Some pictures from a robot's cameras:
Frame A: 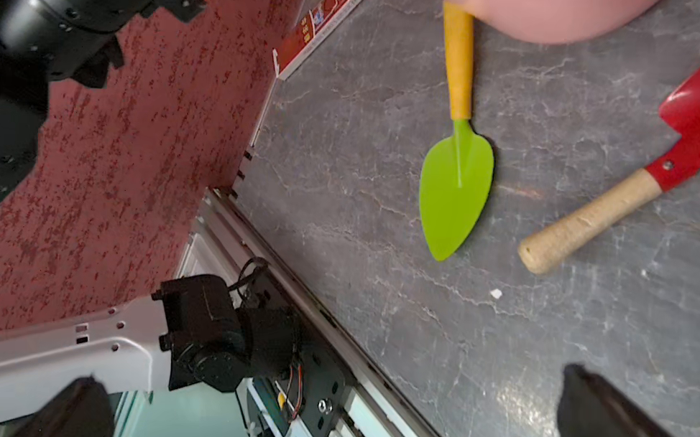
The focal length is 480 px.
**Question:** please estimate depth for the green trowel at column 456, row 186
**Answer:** 0.419 m

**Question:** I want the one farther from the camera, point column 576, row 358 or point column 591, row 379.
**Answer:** point column 576, row 358

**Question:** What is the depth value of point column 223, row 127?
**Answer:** 0.738 m

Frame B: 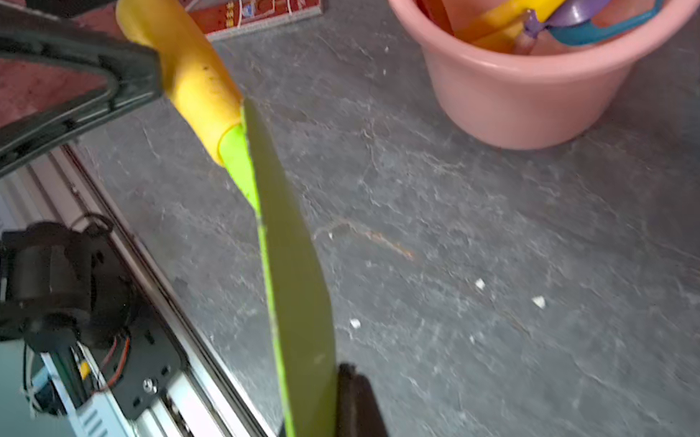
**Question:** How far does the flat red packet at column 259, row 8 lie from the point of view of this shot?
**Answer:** 0.578 m

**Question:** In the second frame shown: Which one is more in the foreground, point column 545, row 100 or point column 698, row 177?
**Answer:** point column 545, row 100

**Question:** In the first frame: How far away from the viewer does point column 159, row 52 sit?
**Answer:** 0.634 m

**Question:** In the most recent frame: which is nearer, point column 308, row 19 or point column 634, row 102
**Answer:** point column 634, row 102

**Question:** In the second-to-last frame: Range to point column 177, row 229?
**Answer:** 0.765 m

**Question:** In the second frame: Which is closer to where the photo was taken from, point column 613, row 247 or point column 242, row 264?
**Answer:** point column 613, row 247

